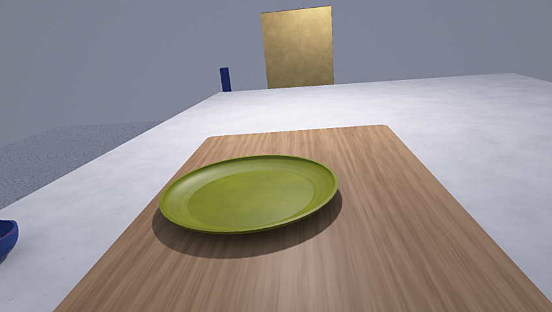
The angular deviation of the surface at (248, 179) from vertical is 90 deg.
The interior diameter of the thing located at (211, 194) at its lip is 9 inches.
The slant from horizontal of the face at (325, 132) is 0 deg.
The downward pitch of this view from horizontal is 19 deg.
